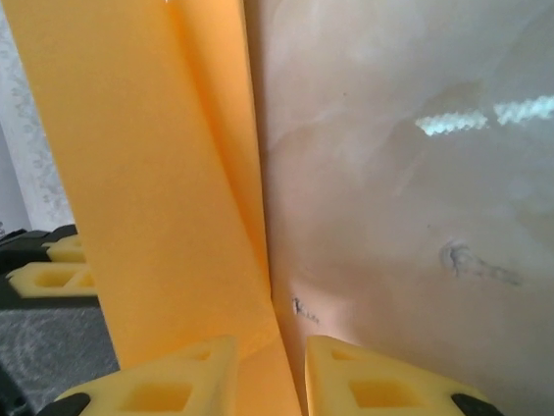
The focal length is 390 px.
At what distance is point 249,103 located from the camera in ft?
0.329

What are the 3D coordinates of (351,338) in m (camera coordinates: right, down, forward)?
(0.019, 0.033, 0.097)

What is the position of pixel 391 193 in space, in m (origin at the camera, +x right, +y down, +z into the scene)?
(0.023, -0.003, 0.078)

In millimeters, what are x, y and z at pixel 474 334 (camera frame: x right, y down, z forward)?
(36, 23, 72)

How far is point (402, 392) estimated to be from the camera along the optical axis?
6.9 centimetres

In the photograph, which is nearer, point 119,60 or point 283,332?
point 119,60

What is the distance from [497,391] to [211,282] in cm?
6.6

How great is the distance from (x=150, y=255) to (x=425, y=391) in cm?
6.5

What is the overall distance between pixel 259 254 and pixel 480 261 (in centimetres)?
6.4

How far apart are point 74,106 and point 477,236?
8.8 cm

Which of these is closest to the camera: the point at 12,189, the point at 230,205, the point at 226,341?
the point at 226,341

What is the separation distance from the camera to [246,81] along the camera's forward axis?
99 millimetres

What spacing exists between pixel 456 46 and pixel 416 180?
0.077 feet

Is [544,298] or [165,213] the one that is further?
[165,213]

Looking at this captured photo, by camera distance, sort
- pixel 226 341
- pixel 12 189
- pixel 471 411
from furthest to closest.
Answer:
1. pixel 12 189
2. pixel 226 341
3. pixel 471 411

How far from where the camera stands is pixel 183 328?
0.095 metres

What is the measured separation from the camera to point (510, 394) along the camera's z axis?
0.069 metres

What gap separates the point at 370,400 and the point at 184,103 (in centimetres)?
8.1

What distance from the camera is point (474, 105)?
62mm

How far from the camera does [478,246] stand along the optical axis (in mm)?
67

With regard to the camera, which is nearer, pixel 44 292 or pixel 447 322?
pixel 447 322

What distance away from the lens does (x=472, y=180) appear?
0.065 m

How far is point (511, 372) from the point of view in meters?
0.068
